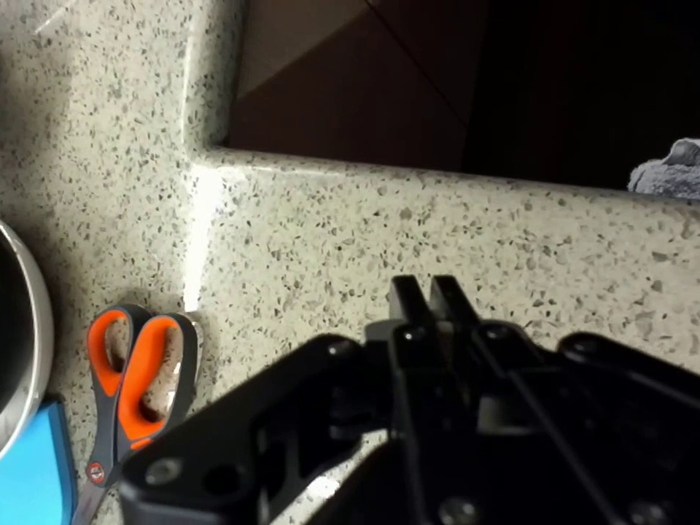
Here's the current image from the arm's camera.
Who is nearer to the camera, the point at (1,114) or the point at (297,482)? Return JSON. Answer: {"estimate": "point at (297,482)"}
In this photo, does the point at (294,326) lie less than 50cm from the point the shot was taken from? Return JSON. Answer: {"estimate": true}
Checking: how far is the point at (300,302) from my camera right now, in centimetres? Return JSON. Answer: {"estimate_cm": 26}
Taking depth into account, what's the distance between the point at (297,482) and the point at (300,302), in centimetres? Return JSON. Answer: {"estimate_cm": 15}
